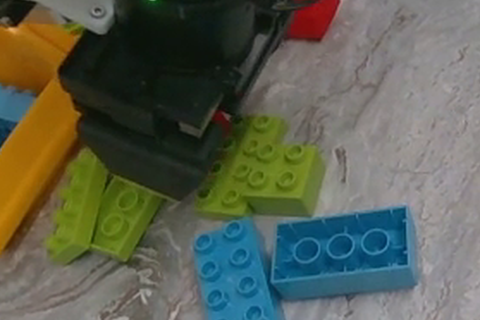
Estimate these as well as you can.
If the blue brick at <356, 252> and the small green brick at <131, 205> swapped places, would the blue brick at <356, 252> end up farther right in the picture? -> no
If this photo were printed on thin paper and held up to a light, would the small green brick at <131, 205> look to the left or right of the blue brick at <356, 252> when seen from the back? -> right
